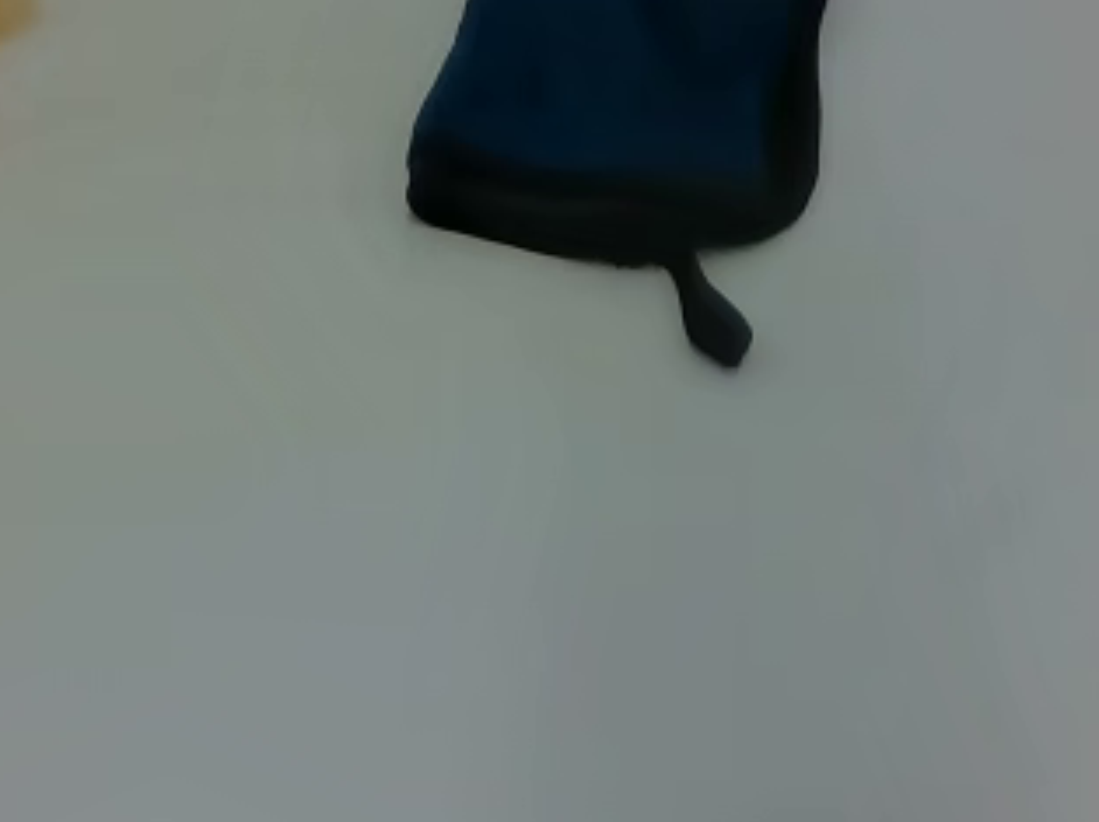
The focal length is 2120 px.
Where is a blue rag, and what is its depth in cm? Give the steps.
Position in the image: (624, 110)
Edges: (453, 49), (818, 172)
Span in the image = √((818 - 453)² + (172 - 49)²) = 385 px
Real span ≈ 10.6 cm
Depth = focal length · real span / span in the image = 2120 · 10.6 / 385 = 58.4 cm
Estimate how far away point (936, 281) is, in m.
0.57
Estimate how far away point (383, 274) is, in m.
0.57
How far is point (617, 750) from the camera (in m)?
0.50
